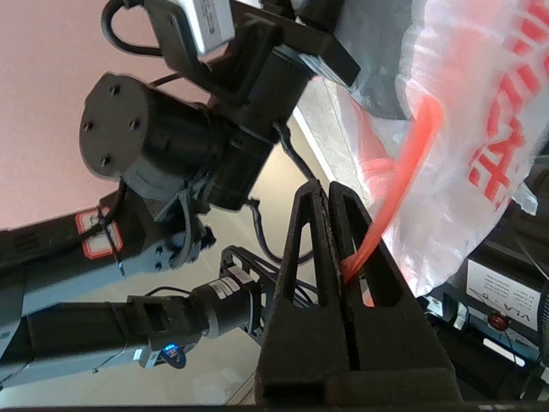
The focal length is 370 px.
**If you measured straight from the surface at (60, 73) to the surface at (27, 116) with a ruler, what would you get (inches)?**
3.1 in

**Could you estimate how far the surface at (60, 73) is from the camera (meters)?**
0.544 m

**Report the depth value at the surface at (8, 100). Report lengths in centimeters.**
52.5 cm

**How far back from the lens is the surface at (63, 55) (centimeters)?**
53.6 cm

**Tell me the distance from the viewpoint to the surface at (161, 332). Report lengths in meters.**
0.490 m

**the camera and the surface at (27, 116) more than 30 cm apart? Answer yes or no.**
Yes

